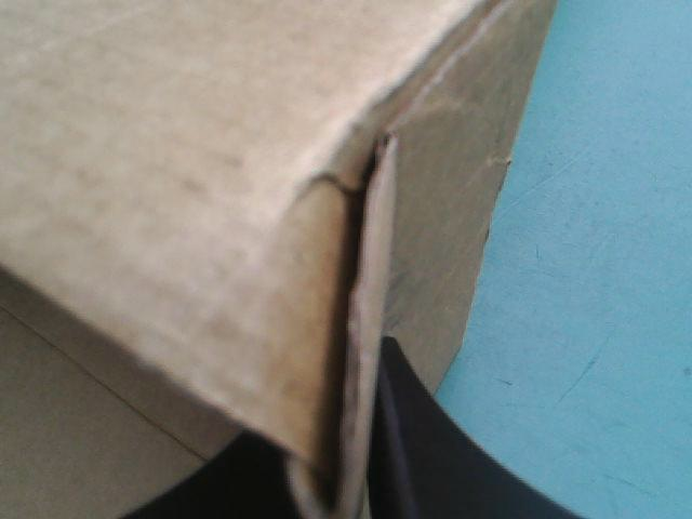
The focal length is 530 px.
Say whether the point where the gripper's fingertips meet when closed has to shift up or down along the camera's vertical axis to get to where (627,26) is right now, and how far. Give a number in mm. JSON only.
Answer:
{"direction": "up", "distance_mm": 159}

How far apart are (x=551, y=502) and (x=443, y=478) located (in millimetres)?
13

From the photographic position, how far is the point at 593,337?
0.769 ft

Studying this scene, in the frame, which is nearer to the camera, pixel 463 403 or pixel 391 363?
pixel 391 363

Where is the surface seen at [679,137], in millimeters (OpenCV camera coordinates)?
(176, -51, 284)

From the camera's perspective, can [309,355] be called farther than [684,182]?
No

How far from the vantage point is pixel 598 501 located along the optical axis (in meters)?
0.203

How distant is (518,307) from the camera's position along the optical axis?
0.244m

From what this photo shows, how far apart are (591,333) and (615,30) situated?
200 millimetres

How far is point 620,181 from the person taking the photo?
0.274 meters

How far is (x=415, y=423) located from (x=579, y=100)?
27.2cm

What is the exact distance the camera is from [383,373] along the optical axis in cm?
9.9

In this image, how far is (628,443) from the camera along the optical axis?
0.695 feet

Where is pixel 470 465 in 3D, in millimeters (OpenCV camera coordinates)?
(17, 31, 72)

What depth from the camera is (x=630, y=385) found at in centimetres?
22.3

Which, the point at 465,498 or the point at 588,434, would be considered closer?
the point at 465,498

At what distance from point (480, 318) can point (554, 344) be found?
3.2cm

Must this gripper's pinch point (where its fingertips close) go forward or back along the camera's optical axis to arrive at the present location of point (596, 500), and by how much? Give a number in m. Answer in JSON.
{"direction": "forward", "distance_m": 0.081}

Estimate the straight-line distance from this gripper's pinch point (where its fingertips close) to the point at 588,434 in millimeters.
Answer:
141

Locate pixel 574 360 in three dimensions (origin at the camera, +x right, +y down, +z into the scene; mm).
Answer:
(98, 54, 230)

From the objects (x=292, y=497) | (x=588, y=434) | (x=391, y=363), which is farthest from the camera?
(x=588, y=434)

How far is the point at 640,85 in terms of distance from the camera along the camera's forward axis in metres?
0.304

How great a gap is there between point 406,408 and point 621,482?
0.165 meters

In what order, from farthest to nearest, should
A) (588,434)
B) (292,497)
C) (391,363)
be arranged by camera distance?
(588,434), (391,363), (292,497)

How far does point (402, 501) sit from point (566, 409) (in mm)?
183

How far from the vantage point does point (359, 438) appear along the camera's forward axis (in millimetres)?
79

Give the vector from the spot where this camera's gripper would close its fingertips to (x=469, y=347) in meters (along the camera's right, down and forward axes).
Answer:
(0.054, 0.018, 0.114)
